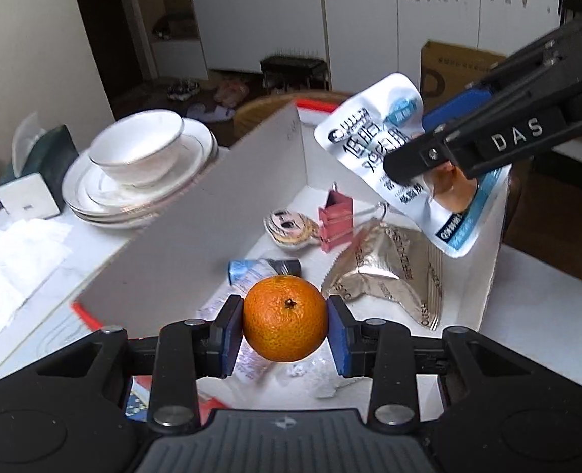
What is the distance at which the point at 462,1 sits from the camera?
1.32 m

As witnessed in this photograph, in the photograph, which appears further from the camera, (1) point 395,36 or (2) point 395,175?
(1) point 395,36

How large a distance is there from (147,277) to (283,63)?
1.99m

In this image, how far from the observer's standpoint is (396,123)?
210mm

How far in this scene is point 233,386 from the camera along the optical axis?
0.27 m

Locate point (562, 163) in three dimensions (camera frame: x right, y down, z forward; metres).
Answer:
(1.330, -0.333, 1.471)

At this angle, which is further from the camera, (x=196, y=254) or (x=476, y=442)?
(x=196, y=254)

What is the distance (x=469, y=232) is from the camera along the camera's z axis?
0.18 metres

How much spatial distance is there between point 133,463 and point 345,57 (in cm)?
210.2

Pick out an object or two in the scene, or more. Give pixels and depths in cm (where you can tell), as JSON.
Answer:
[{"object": "round badge", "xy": [291, 226], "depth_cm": 34.1}, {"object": "pink binder clip", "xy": [335, 221], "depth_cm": 33.7}, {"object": "red cardboard box", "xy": [208, 226], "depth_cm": 30.2}, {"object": "small tube", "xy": [263, 270]}, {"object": "silver foil pouch", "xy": [389, 276], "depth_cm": 28.9}]

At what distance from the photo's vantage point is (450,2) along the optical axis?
136.1cm

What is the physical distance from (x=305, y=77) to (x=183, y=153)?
1.74 metres

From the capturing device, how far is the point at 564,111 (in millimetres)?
94

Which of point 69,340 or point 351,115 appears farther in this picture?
point 69,340

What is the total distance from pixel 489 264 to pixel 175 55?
2974 millimetres

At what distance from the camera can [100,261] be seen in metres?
0.38

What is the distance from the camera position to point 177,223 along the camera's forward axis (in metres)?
0.27

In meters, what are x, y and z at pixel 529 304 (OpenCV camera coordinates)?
(0.212, 0.064, 0.285)
